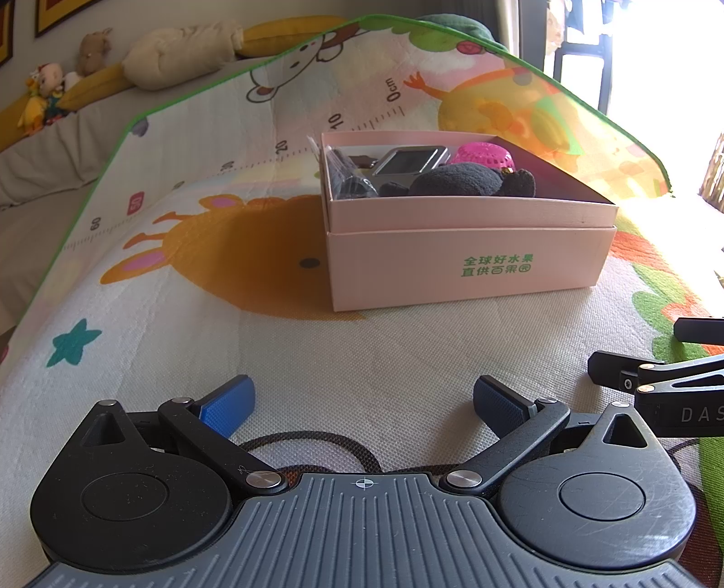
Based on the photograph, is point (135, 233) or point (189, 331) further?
point (135, 233)

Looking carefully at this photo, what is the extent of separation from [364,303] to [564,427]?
137 millimetres

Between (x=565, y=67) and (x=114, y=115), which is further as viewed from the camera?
(x=565, y=67)

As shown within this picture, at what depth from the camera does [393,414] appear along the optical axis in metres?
0.147

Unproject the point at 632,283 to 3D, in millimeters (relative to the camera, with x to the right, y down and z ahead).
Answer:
(233, -10, 225)

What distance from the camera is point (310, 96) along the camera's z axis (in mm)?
519

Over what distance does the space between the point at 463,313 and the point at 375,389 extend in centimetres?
7.7

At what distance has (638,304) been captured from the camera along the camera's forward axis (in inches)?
7.99

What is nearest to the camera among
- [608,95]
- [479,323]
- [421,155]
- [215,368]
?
[215,368]

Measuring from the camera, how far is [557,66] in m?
2.254

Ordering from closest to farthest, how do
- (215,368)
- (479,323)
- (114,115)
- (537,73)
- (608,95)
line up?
(215,368) < (479,323) < (537,73) < (114,115) < (608,95)

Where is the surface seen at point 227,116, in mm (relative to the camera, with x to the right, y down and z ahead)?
(-263, -349, 564)

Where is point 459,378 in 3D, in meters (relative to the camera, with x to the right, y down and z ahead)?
(0.049, 0.043, 0.163)

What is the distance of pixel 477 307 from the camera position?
0.203 metres

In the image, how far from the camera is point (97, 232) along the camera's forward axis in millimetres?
499

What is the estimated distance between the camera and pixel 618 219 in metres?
0.317

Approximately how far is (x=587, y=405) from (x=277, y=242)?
0.247 meters

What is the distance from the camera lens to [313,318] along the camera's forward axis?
7.85 inches

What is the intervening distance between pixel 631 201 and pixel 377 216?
0.405m

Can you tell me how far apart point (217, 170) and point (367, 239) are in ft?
1.559

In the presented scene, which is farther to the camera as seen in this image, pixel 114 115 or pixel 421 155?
pixel 114 115

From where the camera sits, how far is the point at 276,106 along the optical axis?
548mm

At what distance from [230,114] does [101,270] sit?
46.7 centimetres
